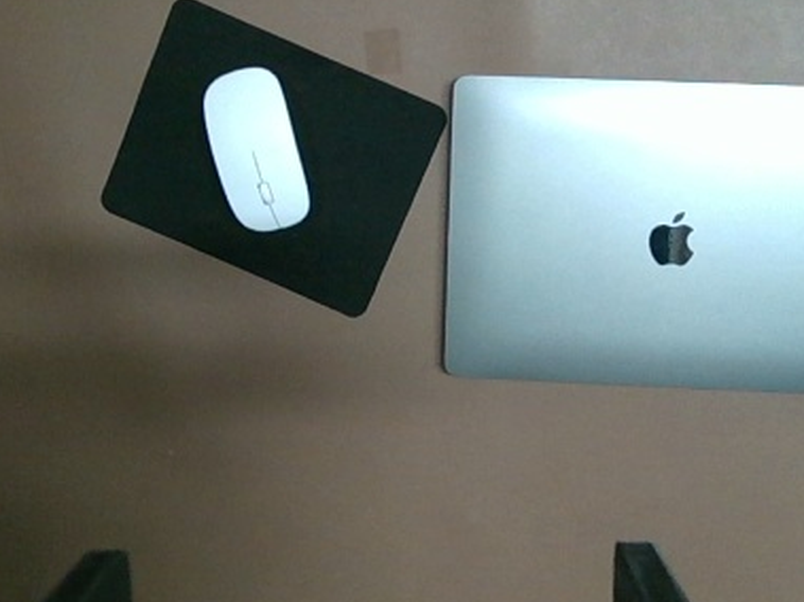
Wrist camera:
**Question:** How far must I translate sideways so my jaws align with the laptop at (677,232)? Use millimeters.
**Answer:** I'd say 179 mm to the right.

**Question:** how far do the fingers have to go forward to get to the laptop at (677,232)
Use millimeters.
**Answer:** 402 mm.

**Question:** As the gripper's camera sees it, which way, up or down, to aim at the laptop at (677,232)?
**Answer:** Direction: up.

